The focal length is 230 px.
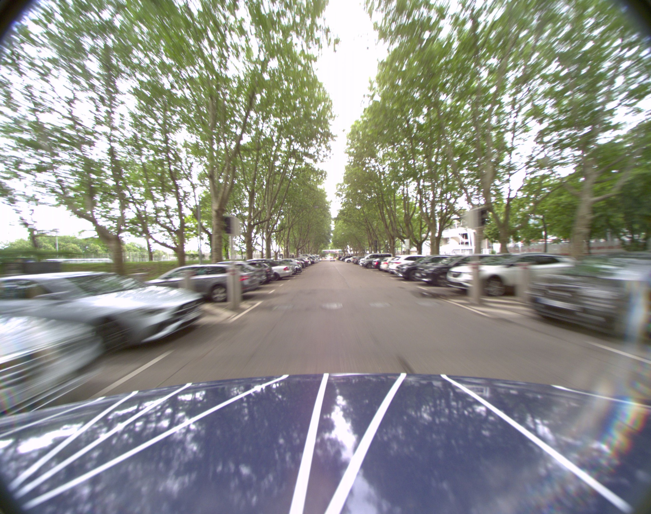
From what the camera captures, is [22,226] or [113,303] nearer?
[113,303]

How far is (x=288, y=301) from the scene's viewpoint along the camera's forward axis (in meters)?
8.66

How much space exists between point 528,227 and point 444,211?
16170 millimetres

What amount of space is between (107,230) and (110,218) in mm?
25670

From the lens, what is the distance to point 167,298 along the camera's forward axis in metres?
4.96

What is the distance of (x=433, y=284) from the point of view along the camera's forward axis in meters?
10.4

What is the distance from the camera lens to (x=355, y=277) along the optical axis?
1406cm

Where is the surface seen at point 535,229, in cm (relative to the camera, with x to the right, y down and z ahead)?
(3864, -560, 4237)

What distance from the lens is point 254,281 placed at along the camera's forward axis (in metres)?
9.24

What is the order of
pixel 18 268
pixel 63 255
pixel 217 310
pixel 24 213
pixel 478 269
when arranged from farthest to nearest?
pixel 24 213 → pixel 63 255 → pixel 18 268 → pixel 217 310 → pixel 478 269

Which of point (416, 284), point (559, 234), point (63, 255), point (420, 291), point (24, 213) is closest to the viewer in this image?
point (420, 291)

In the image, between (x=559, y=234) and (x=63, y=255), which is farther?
(x=559, y=234)

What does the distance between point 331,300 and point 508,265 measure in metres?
6.51

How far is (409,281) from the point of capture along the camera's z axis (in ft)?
39.5

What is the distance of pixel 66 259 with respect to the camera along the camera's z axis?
14.0 meters

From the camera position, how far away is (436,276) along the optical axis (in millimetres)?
10904

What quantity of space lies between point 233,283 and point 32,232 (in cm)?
2681

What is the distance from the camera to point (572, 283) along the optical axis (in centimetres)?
435

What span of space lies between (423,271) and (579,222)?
1384 centimetres

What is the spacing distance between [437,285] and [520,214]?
48.9 m

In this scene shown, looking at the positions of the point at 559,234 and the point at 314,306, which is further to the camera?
the point at 559,234

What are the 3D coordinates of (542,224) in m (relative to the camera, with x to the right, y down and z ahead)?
(44.19, -7.24, 46.78)

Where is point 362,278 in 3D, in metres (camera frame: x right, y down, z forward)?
(2.08, 1.10, 13.40)
